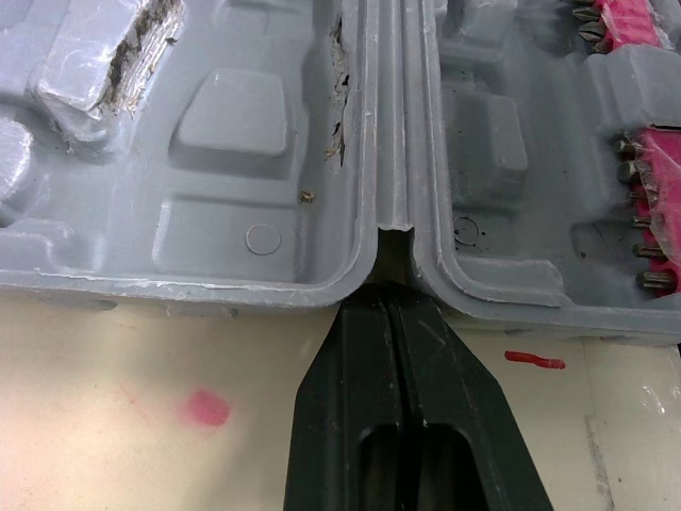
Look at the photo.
Comparing the surface at column 522, row 322 and the surface at column 542, row 236, the smaller distance from the camera belongs to the surface at column 522, row 322.
Measured from the camera, the surface at column 172, row 91 is 11 centimeters away.
In camera coordinates, the surface at column 321, row 378 has a depth of 7 centimeters.
The real-world distance between the surface at column 172, row 91 and the surface at column 560, row 155 is approximately 11 centimeters.
The surface at column 327, row 146 sits 10 centimeters from the camera.
Between the surface at column 542, row 236 and the surface at column 355, row 84, the distance is 6 centimeters.
In this image, the depth of the surface at column 355, row 84 is roughly 10 centimeters.
The distance between the lens and the surface at column 560, row 155 is 12 centimeters.
